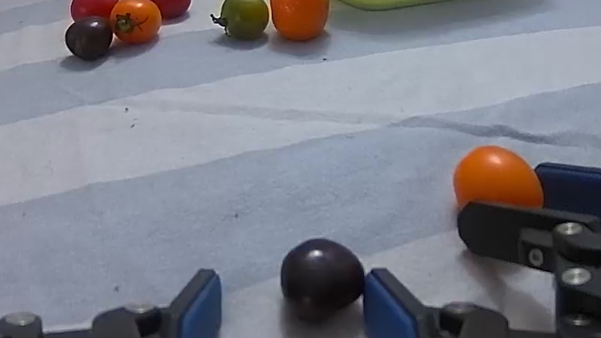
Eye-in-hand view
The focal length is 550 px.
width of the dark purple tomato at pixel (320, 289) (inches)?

0.9 in.

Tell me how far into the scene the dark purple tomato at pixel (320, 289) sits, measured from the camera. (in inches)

5.8 in.

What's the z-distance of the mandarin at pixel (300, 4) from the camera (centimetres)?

27.5 cm.

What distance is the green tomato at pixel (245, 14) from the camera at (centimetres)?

28.5 cm.

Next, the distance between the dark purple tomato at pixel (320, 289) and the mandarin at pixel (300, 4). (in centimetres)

17.3 cm.

